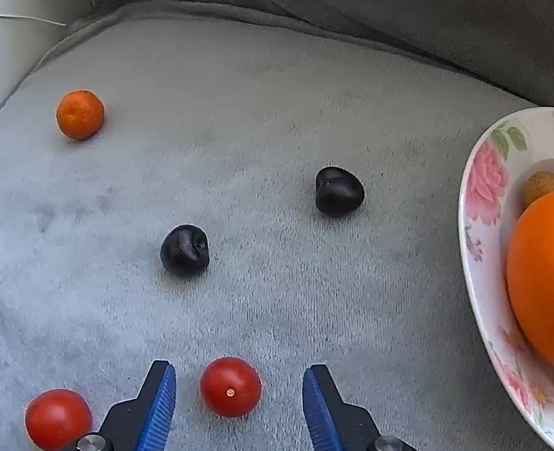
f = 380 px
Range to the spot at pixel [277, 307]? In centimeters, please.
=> 16.6
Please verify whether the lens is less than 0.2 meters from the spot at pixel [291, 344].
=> Yes
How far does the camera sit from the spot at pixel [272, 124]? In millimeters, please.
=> 222
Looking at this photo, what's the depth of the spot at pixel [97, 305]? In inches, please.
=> 7.1
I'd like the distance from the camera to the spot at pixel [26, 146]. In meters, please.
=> 0.269
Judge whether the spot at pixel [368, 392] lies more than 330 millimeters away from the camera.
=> No
